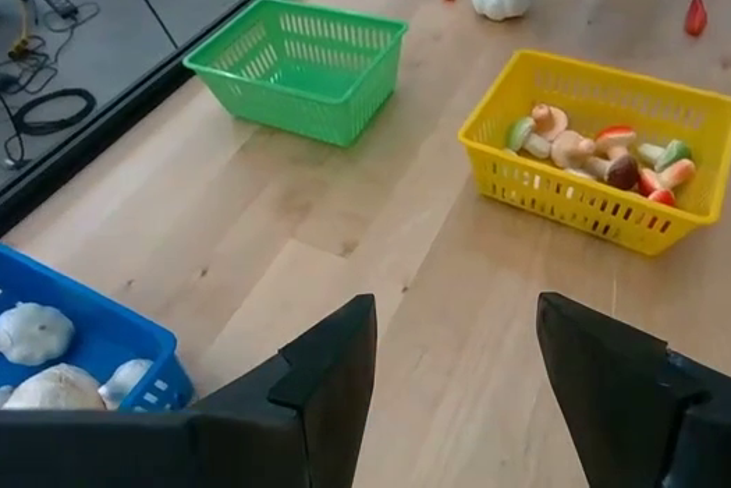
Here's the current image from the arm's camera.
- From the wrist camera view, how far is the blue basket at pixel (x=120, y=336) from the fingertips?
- 0.228 m.
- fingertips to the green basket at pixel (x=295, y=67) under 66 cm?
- Yes.
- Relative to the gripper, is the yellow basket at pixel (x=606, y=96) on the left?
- No.
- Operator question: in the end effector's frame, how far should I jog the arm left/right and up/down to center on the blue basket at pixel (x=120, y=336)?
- 0.175 m to the left / 0.081 m down.
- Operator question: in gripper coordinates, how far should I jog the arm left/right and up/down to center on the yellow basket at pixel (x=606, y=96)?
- 0.127 m to the right / 0.043 m up.
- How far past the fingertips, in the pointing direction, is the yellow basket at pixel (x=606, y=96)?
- 0.241 m.
